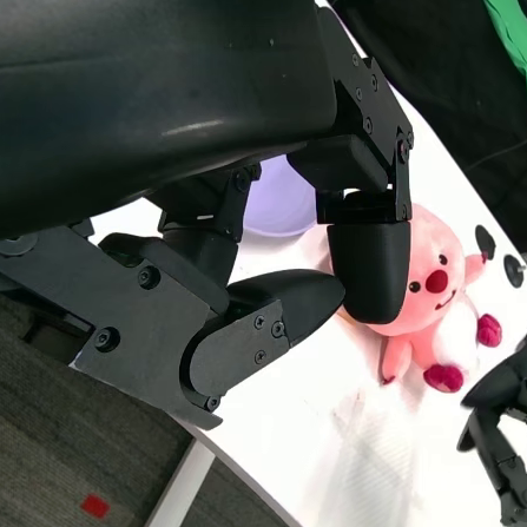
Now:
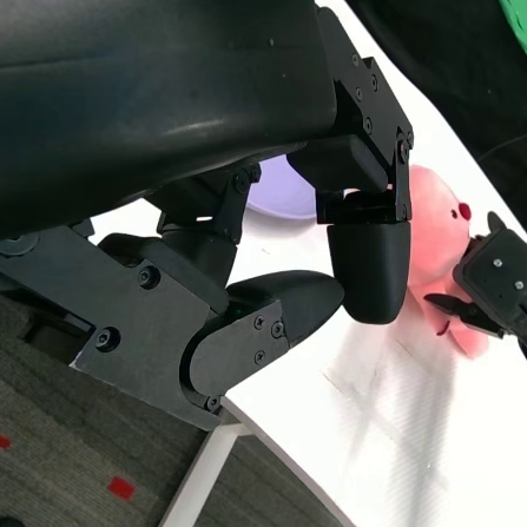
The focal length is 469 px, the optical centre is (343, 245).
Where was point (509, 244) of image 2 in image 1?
moved
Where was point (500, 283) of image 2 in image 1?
moved
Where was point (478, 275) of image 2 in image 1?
moved
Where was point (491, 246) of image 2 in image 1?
moved
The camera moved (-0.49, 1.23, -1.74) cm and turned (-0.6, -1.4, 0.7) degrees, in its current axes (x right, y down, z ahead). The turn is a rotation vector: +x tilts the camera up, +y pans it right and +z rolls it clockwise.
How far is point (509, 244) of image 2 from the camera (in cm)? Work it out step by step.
Same point in image 1: it moved, so can't triangulate
Estimated depth: about 34.3 cm
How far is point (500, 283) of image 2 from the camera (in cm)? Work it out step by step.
Same point in image 1: it moved, so can't triangulate
Estimated depth: about 33.9 cm
